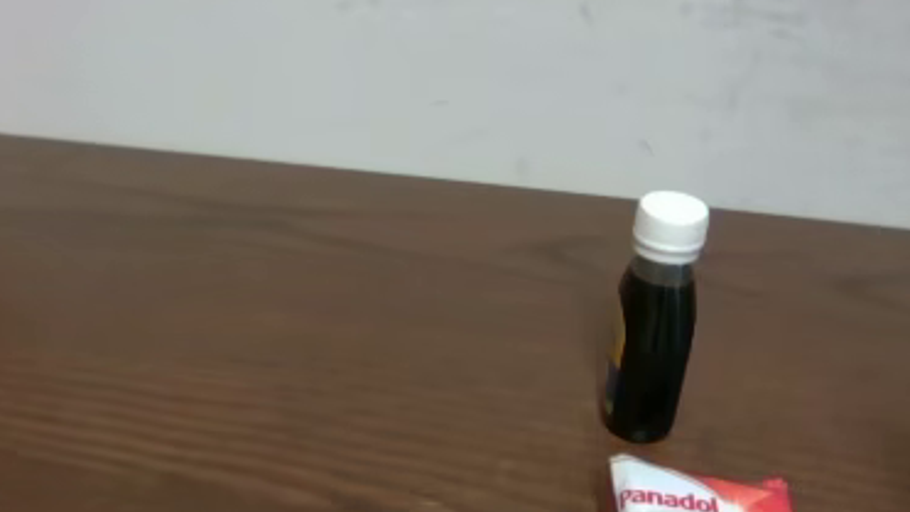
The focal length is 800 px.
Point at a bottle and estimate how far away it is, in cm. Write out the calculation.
Pixel: (653, 327)
Opposite edges: (620, 312), (693, 322)
Span in the image = √((693 - 620)² + (322 - 312)²) = 74 px
Physical span ≈ 3.1 cm
Depth = focal length · physical span / span in the image = 800 · 3.1 / 74 = 33.5 cm
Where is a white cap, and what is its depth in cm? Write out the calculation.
Pixel: (670, 214)
Opposite edges: (665, 263), (675, 193)
Span in the image = √((675 - 665)² + (263 - 193)²) = 71 px
Physical span ≈ 2.9 cm
Depth = focal length · physical span / span in the image = 800 · 2.9 / 71 = 32.7 cm
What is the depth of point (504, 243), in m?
0.534
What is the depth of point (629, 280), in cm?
34.0
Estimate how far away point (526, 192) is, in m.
0.605
